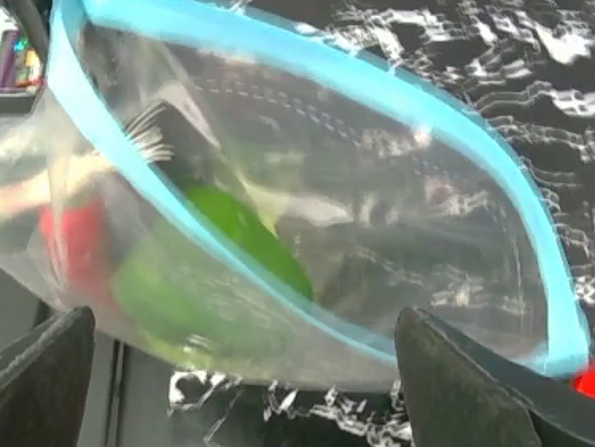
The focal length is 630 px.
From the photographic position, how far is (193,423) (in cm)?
39.9

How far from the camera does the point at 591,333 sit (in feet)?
1.425

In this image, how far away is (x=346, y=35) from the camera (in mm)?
501

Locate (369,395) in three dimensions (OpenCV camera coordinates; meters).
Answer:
(0.047, 0.113, 0.411)

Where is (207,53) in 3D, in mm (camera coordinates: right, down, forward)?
(-26, -49, 179)

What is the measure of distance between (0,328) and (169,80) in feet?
0.970

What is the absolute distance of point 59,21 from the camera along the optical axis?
15.2 centimetres

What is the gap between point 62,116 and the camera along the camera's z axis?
0.168m

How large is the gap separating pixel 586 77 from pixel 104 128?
0.444 meters

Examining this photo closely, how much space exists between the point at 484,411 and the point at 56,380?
3.01 inches

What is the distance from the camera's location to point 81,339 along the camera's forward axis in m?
0.133

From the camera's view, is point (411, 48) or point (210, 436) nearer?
point (210, 436)

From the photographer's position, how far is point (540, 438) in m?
0.078

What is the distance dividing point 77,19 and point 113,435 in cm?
30.8

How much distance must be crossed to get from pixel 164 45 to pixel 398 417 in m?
0.313

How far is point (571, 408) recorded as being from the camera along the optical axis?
0.286 ft

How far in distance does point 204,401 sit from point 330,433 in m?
0.084

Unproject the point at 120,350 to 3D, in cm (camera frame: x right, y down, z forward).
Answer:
(-12.0, 8.6, 41.2)

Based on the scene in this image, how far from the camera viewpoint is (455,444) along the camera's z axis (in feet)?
0.353
